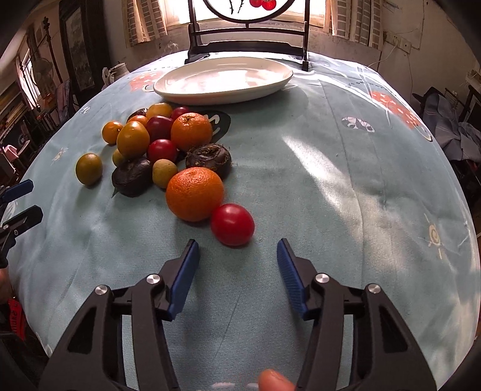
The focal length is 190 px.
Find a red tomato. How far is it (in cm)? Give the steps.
Location: (232, 224)
Opposite edges: (216, 208), (249, 241)
Span in the image = sqrt((249 - 216)**2 + (241 - 208)**2) = 47 px
Real span ~ 3.1 cm
Distance from the camera = focal length * real span / span in the image = 190 * 3.1 / 47 = 12.5 cm
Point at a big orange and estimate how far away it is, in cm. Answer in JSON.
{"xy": [194, 194], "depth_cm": 12.3}
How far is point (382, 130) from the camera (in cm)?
19.5
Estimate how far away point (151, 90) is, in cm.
32.9
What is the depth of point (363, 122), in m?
0.20
